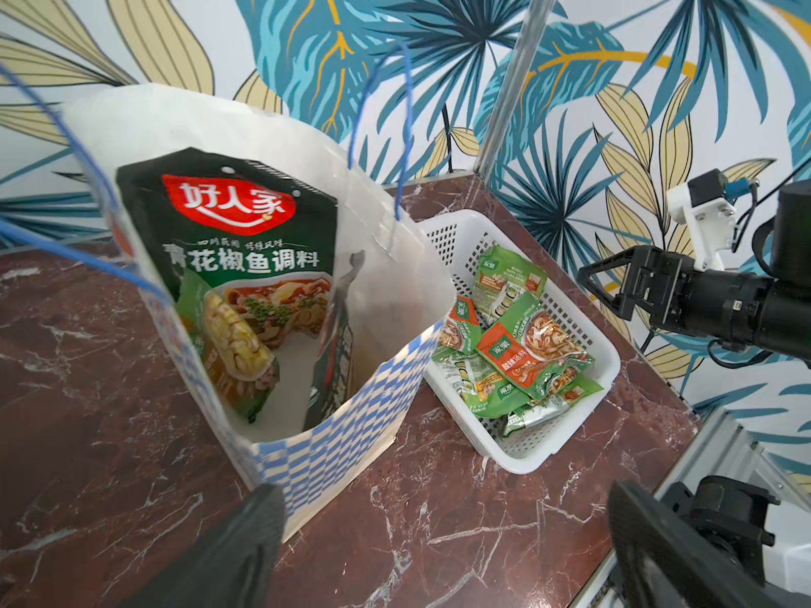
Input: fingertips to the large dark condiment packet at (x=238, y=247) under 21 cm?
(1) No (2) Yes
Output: (1) No
